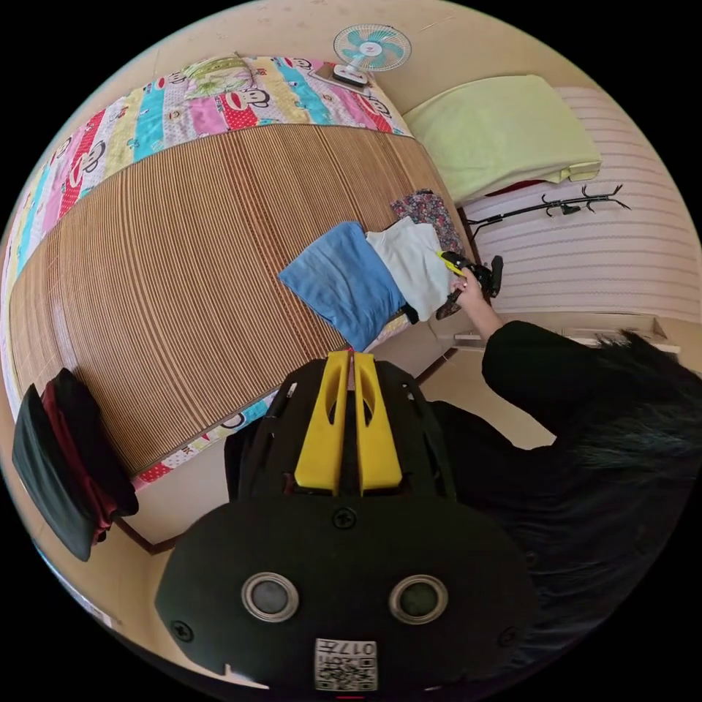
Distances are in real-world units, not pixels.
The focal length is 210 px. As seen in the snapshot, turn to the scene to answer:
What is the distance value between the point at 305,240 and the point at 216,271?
0.254m

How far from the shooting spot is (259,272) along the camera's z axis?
474mm

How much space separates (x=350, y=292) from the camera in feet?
1.886

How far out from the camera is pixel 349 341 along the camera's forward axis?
0.597 m

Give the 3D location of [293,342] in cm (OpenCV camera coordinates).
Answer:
(-17.3, -4.3, 55.2)

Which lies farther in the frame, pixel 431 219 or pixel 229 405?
pixel 431 219

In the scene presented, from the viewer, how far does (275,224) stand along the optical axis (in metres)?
0.469

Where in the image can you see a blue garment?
[340,281]

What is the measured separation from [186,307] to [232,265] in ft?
0.513

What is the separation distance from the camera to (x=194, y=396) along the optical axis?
17.14 inches

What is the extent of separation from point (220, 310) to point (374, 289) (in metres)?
0.433

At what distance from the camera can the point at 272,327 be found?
514 millimetres

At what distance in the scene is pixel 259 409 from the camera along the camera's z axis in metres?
0.542

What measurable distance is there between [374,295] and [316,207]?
325 mm

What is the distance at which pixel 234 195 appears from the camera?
39.7 centimetres

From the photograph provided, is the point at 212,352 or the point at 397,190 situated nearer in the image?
the point at 212,352

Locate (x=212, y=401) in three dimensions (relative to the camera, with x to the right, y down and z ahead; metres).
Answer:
(-0.382, 0.116, 0.464)

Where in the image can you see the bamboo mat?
(175,263)
